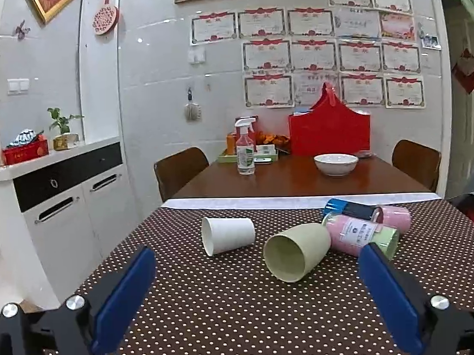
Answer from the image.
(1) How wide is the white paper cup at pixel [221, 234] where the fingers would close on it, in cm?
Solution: Roughly 6 cm.
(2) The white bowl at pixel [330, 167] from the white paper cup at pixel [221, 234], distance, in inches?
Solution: About 23 in.
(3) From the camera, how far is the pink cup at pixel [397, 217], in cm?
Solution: Looks like 46 cm.
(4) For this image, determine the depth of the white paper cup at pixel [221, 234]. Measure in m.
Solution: The camera is 0.46 m from the white paper cup at pixel [221, 234].
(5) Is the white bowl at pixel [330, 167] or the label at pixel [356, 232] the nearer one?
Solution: The label is nearer the lens.
